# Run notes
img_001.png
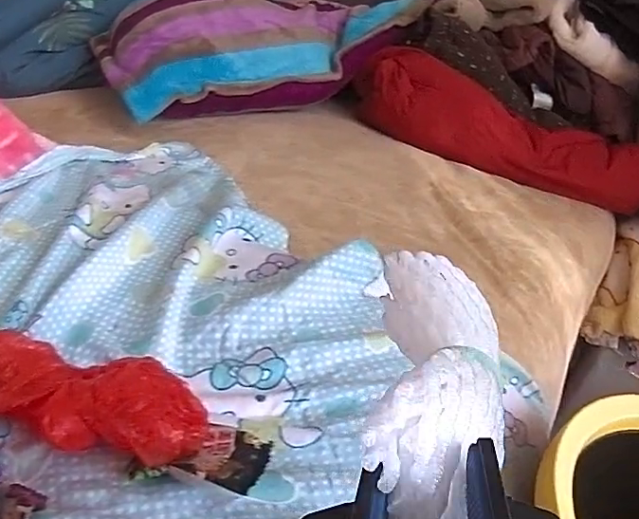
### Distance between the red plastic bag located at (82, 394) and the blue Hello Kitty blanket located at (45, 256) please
170 mm

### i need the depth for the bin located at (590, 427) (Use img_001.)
351 mm

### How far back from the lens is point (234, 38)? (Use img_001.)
781 mm

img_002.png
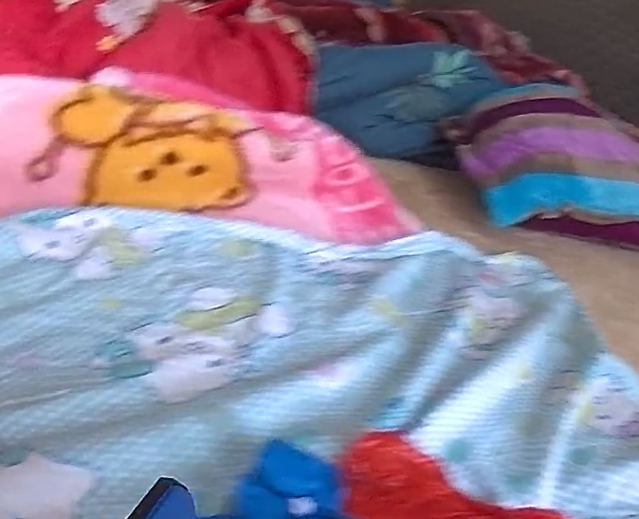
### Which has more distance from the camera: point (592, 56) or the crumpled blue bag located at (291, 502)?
point (592, 56)

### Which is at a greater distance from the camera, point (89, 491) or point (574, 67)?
point (574, 67)

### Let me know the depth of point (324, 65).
798 mm

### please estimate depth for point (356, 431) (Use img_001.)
345 mm

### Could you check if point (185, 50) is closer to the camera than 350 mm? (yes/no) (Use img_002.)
no

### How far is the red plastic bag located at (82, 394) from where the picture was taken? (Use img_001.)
269 mm

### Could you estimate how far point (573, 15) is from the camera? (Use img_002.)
1601 mm

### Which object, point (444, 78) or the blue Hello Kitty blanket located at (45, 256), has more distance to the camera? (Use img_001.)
point (444, 78)

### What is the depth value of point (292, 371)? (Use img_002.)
360 mm

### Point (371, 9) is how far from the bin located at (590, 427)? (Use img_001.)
856 mm

